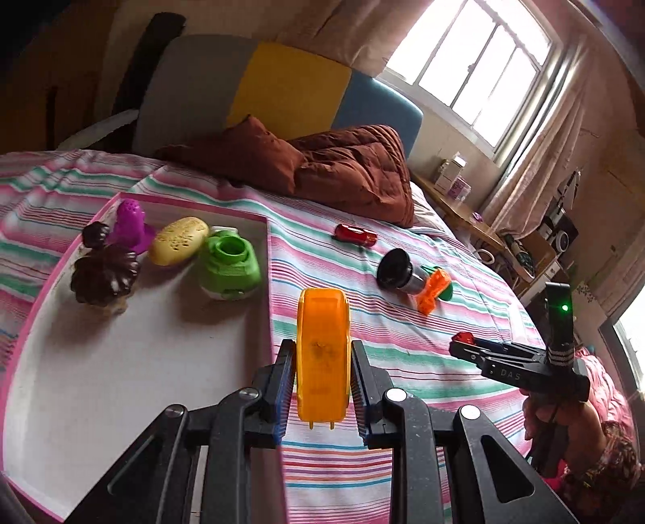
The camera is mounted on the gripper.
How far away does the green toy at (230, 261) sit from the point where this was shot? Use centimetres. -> 18.5 cm
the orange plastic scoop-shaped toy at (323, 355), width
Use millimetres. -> 24 mm
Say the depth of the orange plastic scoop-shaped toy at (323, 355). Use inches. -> 4.2 in
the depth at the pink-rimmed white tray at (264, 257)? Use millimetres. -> 224 mm
